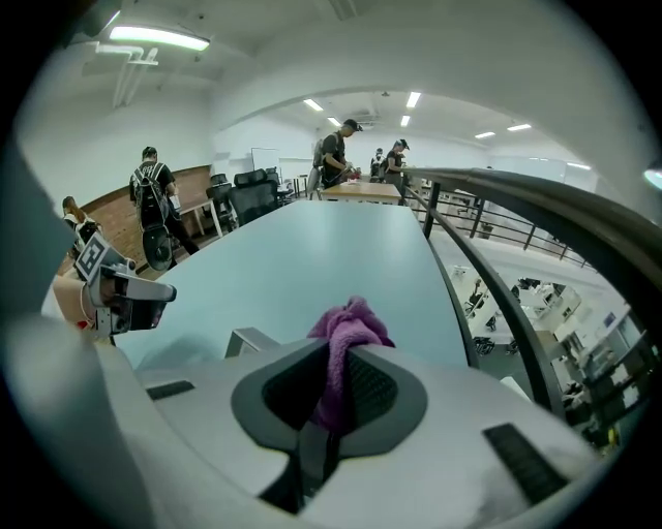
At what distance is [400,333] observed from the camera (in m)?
0.245

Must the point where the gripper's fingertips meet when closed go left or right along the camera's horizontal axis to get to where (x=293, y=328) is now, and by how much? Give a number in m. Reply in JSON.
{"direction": "left", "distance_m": 0.064}

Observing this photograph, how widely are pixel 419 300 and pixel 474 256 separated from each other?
244 millimetres

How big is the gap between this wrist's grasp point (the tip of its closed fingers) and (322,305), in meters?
0.206

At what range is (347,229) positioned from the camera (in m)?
0.637

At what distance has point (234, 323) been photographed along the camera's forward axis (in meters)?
0.263

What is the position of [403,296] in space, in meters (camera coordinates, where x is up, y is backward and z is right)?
(-0.076, -0.320, 0.155)

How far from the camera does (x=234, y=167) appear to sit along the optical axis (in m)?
3.181

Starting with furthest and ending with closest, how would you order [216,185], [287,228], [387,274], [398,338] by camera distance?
[216,185] → [287,228] → [387,274] → [398,338]

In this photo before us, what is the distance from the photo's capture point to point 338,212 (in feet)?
2.829

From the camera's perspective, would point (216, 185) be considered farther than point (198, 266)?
Yes

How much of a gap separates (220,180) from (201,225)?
1191 mm

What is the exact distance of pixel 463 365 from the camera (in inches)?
7.01

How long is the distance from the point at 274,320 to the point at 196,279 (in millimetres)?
315

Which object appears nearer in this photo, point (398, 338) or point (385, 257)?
point (398, 338)

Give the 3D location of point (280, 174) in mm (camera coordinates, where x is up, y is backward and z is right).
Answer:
(2935, -4695, -1751)

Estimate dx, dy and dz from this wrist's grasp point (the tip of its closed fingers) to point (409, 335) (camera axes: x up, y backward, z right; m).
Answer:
(-0.075, -0.134, 0.139)

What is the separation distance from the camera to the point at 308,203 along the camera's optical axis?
107.9 centimetres

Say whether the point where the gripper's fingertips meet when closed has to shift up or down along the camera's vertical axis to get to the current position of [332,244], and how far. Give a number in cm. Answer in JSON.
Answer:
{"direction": "up", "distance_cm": 11.1}

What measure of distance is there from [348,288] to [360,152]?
674.6 centimetres

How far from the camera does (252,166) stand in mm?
3665

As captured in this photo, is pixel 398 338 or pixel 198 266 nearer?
pixel 398 338

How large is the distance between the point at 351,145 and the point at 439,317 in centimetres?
696.3

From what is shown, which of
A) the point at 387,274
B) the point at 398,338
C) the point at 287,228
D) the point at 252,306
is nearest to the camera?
the point at 398,338

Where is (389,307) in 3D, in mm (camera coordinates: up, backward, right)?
(-92, -296, 113)

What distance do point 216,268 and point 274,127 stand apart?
5.619 meters

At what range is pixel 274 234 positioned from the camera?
2.027 feet
